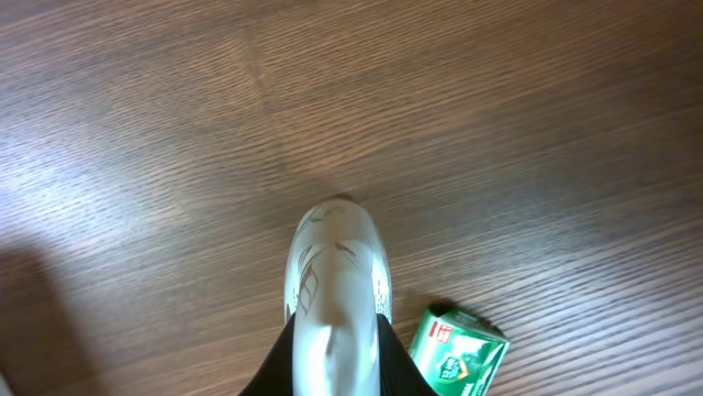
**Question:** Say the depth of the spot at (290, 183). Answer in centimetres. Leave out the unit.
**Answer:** 23.8

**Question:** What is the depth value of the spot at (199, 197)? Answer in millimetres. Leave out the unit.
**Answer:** 237

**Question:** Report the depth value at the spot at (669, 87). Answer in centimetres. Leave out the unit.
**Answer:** 23.6

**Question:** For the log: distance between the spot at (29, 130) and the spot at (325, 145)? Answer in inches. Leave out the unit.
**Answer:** 7.6

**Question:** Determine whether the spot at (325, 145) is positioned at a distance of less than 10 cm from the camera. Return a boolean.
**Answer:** false

